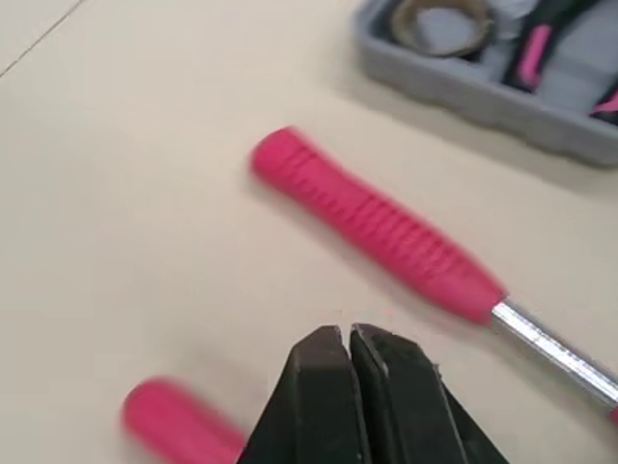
depth of pixel (410,148)
Reply in plain English.
Answer:
Close to 235 millimeters.
how far apart pixel (326,237) and pixel (610,461)
Reply in plain English.
Answer:
It's about 114 millimeters.
Find the distance between pixel (326,237) and the camera. Reply in plain English.
Answer:
Roughly 219 millimeters from the viewpoint.
Is pixel (204,402) nearer than 470 millimeters to the camera or not? Reply YES or NO.
Answer:
YES.
From this vantage point, how far off is pixel (337,372)? Reply in plain English.
Answer:
The depth is 75 millimeters.
Measure the straight-line distance from pixel (204,402) to pixel (410,148). Reply in plain English.
Answer:
roughly 119 millimeters
What's the camera's distance to pixel (610,461)? Reply in plain English.
Answer:
About 175 millimeters from the camera.
